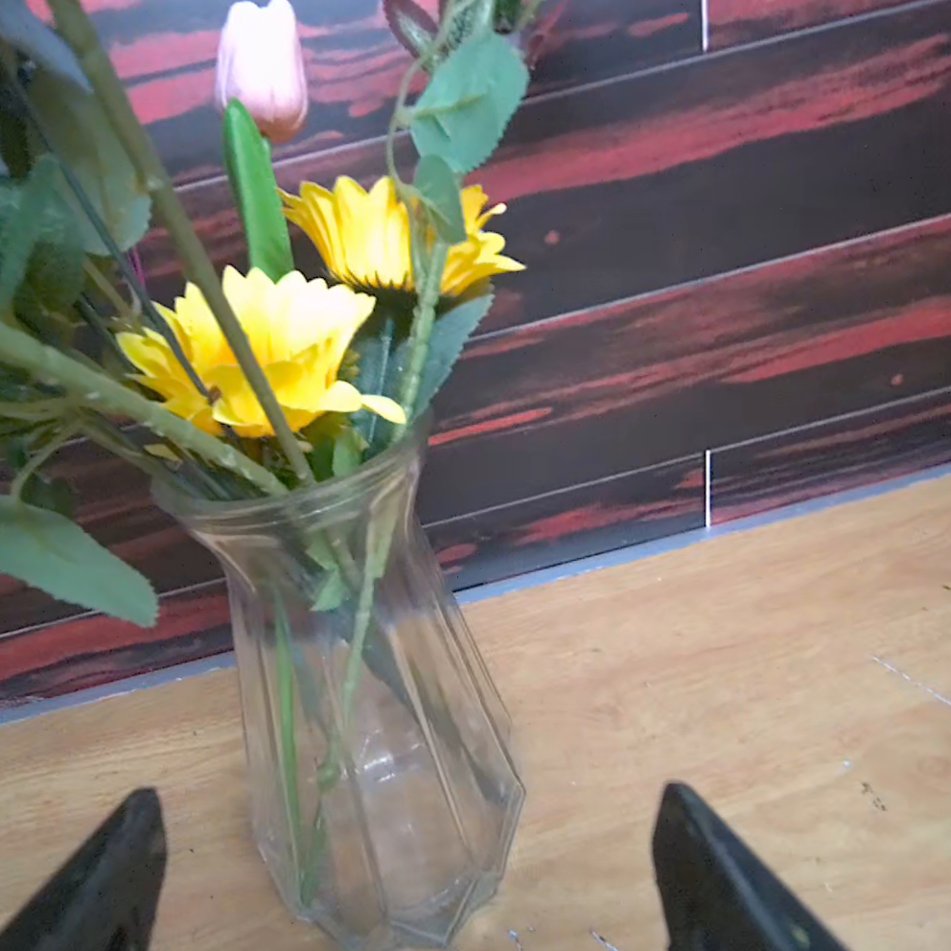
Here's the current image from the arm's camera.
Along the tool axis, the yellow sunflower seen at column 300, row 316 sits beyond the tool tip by 95 millimeters.
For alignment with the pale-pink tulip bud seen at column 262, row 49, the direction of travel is left.
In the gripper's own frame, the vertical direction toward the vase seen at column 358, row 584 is down.
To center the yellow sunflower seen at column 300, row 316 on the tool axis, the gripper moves 24 millimeters to the left and 43 millimeters up.
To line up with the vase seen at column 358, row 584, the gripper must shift left.
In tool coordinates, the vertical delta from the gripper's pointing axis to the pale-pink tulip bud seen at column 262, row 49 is 103 millimeters up.
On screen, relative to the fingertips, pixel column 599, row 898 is lower.
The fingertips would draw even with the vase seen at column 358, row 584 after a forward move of 91 millimeters.
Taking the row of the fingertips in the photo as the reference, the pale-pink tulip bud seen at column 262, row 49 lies above it.
